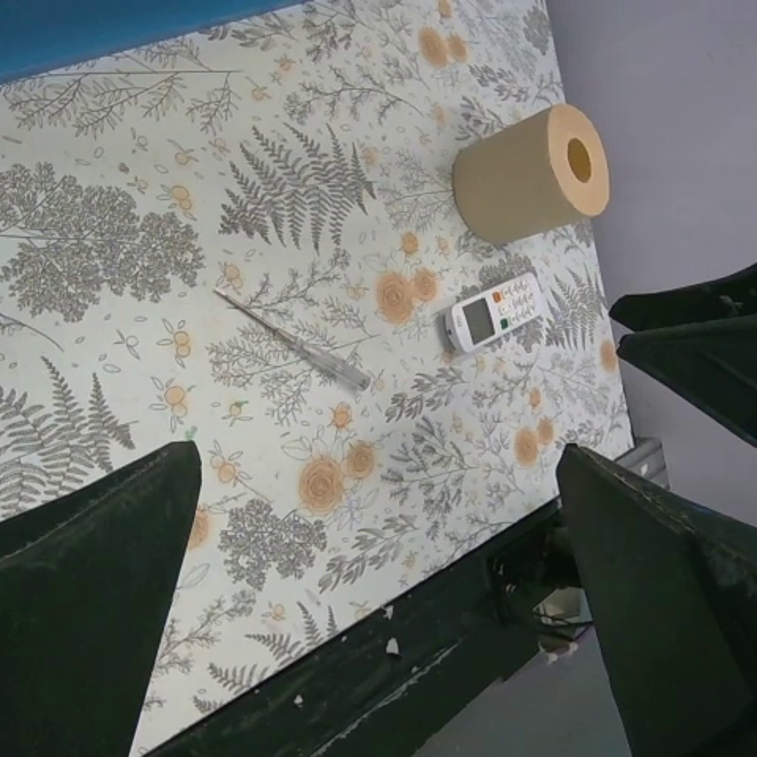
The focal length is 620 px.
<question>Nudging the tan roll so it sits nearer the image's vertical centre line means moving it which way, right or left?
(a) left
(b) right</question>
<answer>(a)</answer>
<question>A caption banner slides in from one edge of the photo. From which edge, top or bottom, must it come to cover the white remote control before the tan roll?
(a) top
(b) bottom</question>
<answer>(b)</answer>
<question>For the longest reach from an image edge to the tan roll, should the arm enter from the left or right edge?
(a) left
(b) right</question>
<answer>(a)</answer>
